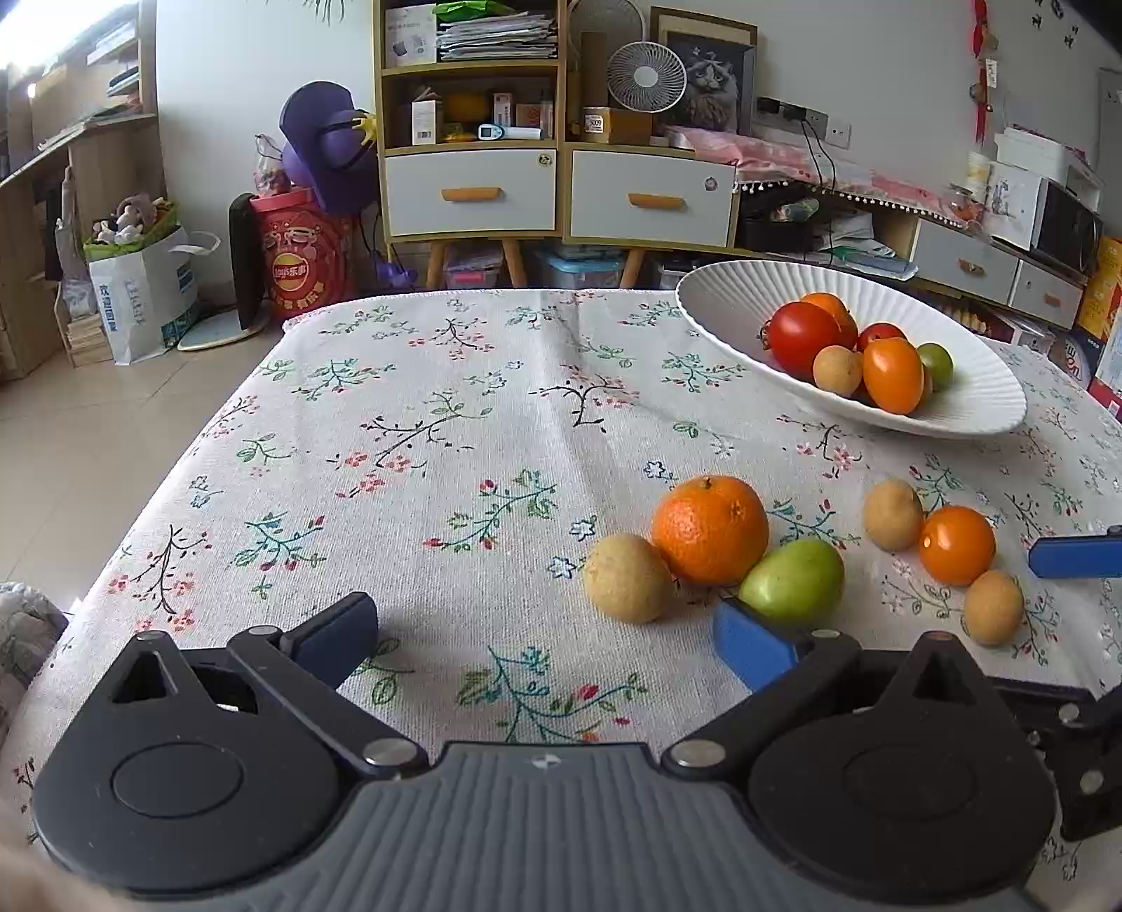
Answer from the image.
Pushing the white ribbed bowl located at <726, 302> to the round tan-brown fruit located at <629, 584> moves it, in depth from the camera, closer
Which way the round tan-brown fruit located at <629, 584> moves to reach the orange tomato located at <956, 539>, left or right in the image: right.
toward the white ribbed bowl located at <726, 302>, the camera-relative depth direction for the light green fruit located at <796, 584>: farther
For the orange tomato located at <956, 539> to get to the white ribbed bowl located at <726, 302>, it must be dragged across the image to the left.
